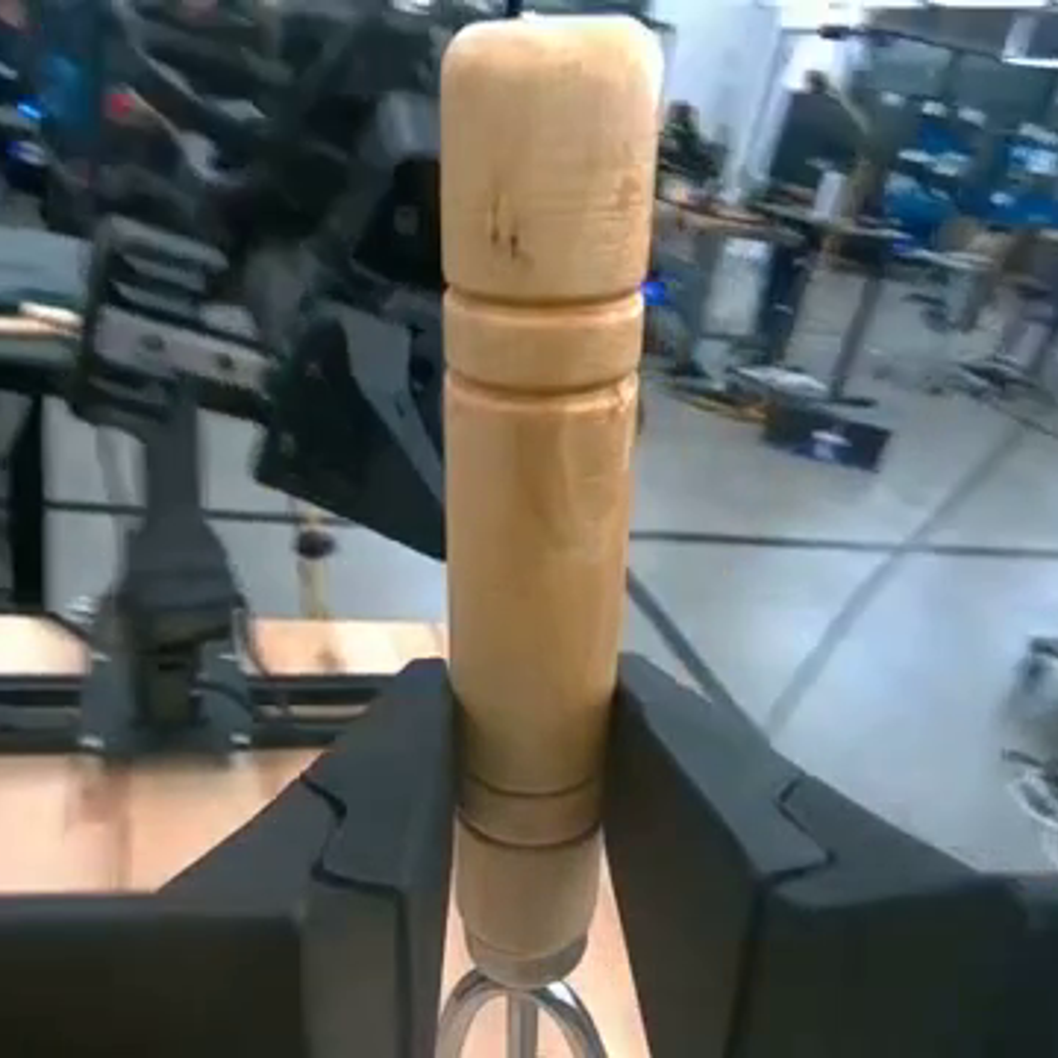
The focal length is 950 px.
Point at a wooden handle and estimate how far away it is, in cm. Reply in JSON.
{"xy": [548, 77], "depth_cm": 7.0}
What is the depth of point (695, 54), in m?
5.692
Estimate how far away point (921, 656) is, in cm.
290.5
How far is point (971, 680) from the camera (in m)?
2.822
